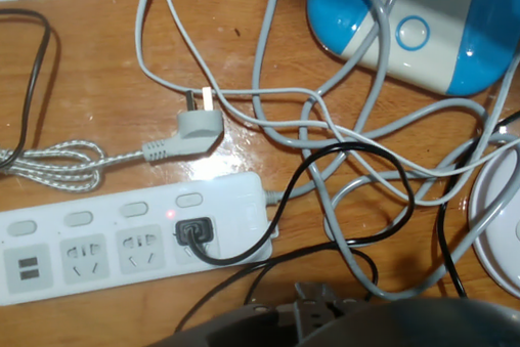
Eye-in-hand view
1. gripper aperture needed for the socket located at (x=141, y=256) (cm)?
3.4 cm
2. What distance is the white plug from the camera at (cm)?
35.5 cm
